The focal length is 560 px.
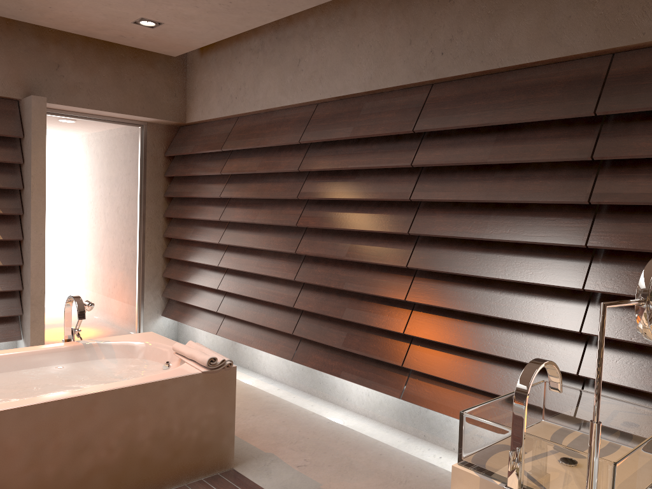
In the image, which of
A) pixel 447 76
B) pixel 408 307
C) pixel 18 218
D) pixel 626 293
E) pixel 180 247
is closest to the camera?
pixel 626 293

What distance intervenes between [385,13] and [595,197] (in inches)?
67.1

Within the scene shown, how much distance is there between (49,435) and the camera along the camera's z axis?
213cm

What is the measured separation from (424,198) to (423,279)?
1.50ft

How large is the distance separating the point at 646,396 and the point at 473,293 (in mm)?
891

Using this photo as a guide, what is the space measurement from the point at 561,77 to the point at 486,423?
6.45ft

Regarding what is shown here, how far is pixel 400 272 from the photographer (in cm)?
332

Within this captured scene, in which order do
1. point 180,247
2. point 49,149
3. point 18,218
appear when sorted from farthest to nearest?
1. point 180,247
2. point 49,149
3. point 18,218

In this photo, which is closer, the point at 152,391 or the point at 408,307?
the point at 152,391

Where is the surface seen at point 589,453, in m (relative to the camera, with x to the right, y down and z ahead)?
(0.48, 0.38, 1.03)

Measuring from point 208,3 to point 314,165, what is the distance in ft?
3.90

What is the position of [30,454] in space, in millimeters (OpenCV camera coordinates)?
(-1097, 778, 2093)

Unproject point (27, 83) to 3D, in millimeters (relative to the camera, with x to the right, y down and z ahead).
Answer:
(-2242, -1206, 4235)

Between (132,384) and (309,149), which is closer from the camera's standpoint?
(132,384)

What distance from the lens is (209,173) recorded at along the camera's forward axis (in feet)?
15.4

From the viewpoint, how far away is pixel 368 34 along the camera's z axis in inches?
137

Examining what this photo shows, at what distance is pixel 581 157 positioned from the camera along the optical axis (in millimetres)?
2453

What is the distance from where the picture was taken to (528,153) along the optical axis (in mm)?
2652

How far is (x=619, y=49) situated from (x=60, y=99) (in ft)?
12.7

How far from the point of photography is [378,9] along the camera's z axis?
3.41 metres

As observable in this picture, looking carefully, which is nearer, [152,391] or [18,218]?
[152,391]

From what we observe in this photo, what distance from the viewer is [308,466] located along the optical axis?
2772mm

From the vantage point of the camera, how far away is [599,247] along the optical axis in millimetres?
2410
